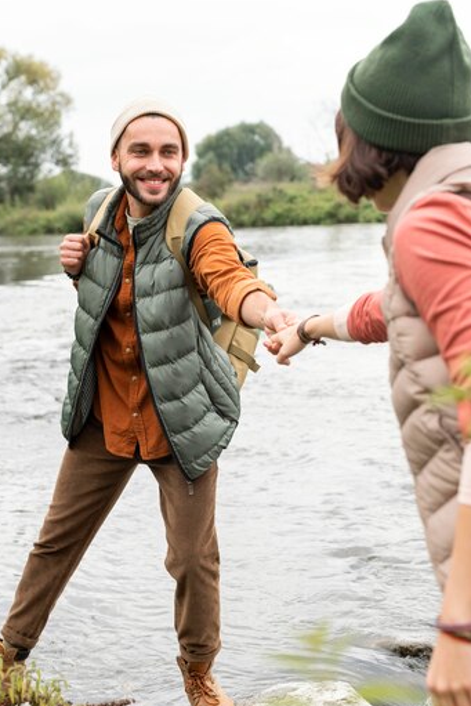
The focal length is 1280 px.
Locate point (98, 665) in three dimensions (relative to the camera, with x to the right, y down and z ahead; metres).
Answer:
(-0.65, 1.48, 6.04)

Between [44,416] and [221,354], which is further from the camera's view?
[44,416]

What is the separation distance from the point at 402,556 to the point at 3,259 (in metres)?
29.1

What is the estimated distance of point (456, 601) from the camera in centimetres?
203

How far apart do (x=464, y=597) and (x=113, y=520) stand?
6.73 m

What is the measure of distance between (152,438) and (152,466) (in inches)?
7.1

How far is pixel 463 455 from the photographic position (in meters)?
2.12

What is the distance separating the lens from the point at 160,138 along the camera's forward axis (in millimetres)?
4518

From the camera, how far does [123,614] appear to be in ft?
22.2

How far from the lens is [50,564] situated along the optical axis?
478 cm

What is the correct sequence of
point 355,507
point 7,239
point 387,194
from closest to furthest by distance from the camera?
1. point 387,194
2. point 355,507
3. point 7,239

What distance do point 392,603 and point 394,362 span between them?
187 inches

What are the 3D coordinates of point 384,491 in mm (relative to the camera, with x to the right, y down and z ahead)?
(1089, 1009, 9305)

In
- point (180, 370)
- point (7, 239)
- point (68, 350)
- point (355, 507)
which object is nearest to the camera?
point (180, 370)

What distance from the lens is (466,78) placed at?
2403 mm

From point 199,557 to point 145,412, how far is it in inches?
21.5

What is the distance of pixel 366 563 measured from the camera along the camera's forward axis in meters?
7.55

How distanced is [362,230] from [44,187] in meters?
28.2

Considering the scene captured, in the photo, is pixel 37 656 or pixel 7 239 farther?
pixel 7 239

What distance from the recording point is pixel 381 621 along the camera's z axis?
6.52 m

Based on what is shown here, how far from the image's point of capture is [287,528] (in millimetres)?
8324

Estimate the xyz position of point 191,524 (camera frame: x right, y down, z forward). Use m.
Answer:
(-0.15, 0.60, 4.48)

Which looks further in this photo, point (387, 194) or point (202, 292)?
point (202, 292)
